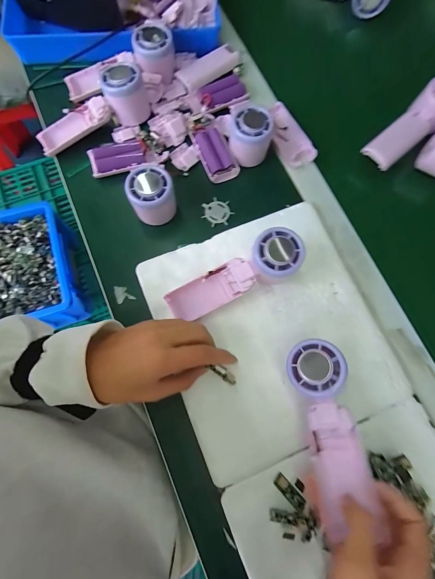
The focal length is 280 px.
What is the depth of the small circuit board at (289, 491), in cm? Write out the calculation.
Endpoints: (276, 475), (303, 508)
Actual size ≈ 4.5 cm
Apparent size = √((303 − 276)² + (508 − 475)²) = 43 px
Distance = focal length × actual size ÷ apparent size = 280 × 4.5 ÷ 43 = 29.3 cm
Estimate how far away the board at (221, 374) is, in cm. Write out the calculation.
Endpoints: (210, 365), (234, 385)
Actual size ≈ 3.4 cm
Apparent size = √((234 − 210)² + (385 − 365)²) = 31 px
Distance = focal length × actual size ÷ apparent size = 280 × 3.4 ÷ 31 = 30.7 cm
